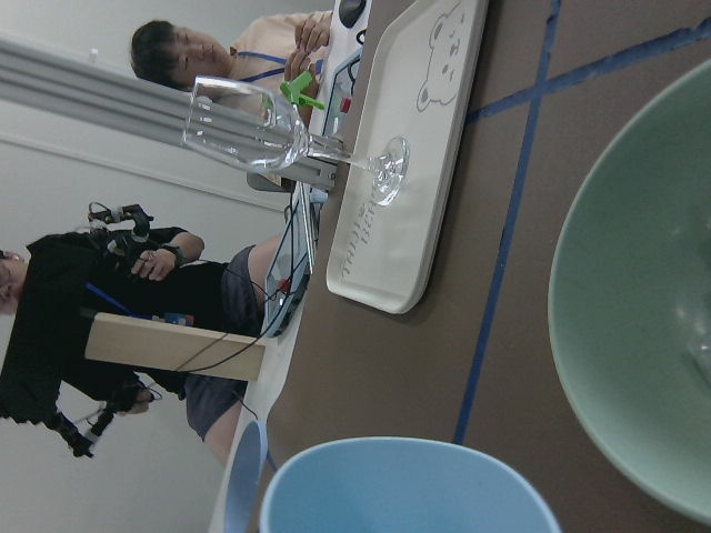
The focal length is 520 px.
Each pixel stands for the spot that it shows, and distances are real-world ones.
distance from the spot at pixel (496,399) to the spot at pixel (418,381):
7.6 cm
depth at the spot at pixel (503,122):
37.6 cm
front-most of the spot at pixel (693,119), the spot at pixel (524,100):
the spot at pixel (693,119)
deeper object, the spot at pixel (496,399) vs the spot at pixel (418,381):
the spot at pixel (418,381)
camera-to-spot at pixel (341,402) distance:
42.9 cm
viewer distance to the spot at pixel (394,157):
51.6 cm
range the spot at pixel (503,122) to the spot at pixel (394,157):
15.6 cm
